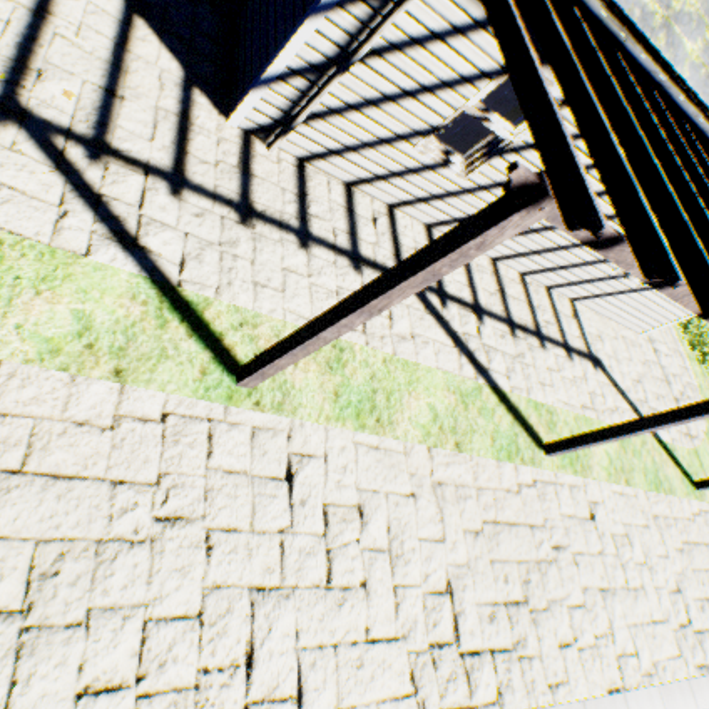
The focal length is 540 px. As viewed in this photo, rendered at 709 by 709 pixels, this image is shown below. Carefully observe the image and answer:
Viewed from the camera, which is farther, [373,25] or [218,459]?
[373,25]

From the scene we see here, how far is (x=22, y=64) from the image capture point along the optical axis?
4262mm

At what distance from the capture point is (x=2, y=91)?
4051 mm

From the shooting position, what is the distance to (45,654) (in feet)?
10.4

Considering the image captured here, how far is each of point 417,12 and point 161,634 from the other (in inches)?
221

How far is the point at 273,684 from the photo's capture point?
13.4 ft

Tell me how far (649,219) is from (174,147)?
4280 mm

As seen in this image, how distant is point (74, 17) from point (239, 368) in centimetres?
404

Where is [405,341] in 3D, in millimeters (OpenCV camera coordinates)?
(582, -198, 6601)

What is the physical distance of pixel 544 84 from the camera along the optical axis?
2.92 meters

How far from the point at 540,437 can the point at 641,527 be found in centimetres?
233

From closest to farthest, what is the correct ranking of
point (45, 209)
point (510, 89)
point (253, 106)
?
point (45, 209) < point (253, 106) < point (510, 89)

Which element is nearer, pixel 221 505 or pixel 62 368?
pixel 62 368

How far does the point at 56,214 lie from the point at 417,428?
13.9ft

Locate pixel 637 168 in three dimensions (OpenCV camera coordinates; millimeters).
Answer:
(2126, -1442, 4144)

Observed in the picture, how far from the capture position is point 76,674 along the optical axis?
3.26 m

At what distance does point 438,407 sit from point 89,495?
13.4 feet

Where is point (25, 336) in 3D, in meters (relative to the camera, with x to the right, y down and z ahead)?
(-2.35, -0.13, 3.61)

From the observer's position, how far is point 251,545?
4.31 m

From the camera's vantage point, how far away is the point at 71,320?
12.7 ft

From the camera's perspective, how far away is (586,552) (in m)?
7.51

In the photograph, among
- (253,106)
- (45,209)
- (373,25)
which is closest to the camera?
(45,209)

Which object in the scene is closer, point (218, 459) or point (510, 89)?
point (218, 459)
